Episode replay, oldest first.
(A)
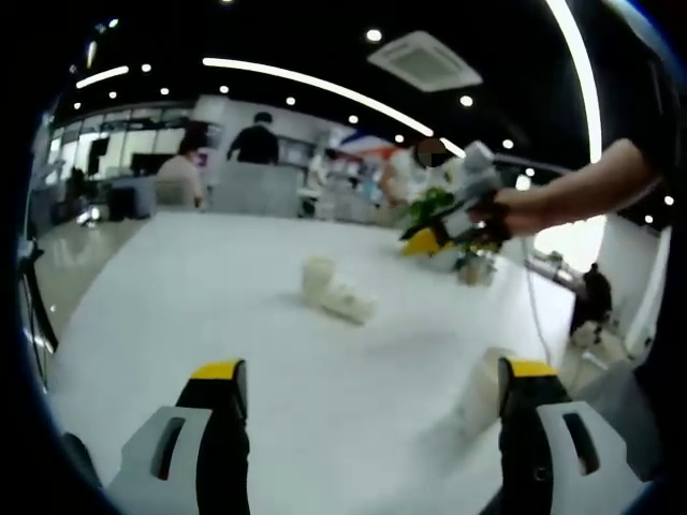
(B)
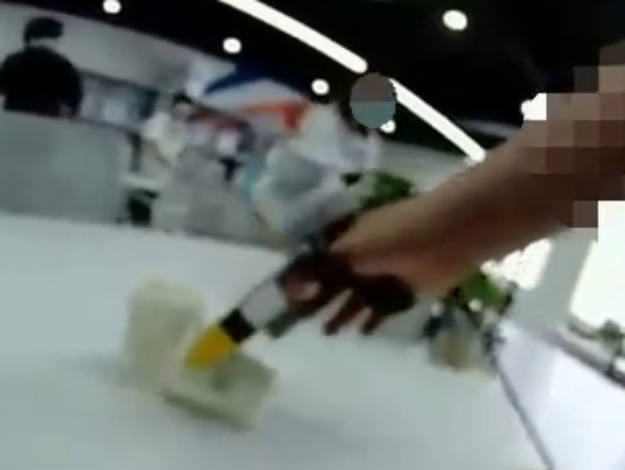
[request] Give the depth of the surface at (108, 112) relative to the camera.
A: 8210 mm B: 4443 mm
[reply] B
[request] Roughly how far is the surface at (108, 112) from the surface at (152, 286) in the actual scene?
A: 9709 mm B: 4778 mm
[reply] B
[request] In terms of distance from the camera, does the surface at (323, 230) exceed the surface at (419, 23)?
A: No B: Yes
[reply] A
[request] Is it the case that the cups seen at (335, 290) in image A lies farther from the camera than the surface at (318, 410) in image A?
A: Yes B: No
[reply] A
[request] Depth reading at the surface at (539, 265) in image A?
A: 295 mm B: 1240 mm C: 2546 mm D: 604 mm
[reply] C
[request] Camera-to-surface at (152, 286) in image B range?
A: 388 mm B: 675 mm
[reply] A
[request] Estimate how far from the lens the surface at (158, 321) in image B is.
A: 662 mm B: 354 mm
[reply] B
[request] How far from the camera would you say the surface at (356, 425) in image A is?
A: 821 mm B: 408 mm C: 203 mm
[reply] C
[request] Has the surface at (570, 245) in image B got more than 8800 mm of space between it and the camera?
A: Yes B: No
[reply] B
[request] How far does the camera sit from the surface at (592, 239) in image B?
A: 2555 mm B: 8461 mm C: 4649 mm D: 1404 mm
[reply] C
